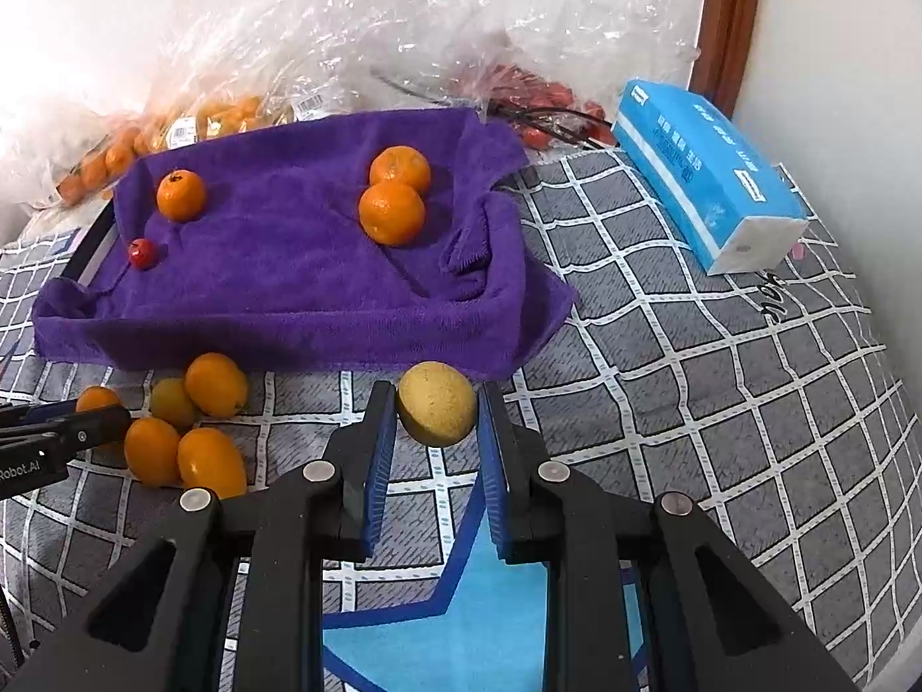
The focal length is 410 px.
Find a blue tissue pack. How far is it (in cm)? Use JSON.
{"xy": [707, 171], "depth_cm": 20.1}
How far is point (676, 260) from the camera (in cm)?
22.0
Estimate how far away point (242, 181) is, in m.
0.314
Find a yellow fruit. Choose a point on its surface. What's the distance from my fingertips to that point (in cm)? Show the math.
Where the fingertips would meet: pixel (440, 403), depth ≈ 12.9 cm
Yellow fruit: pixel (437, 403), depth ≈ 10.5 cm
Ahead = object depth − fingertip depth = 10.5 − 12.9 = -2.4 cm
Right of the fingertips ≈ -0.1 cm
Down from the fingertips ≈ -0.7 cm
Total distance = √(ahead² + right² + down²) = √((-2.4)² + (-0.1)² + (-0.7)²) = 2.5 cm
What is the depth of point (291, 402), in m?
0.191
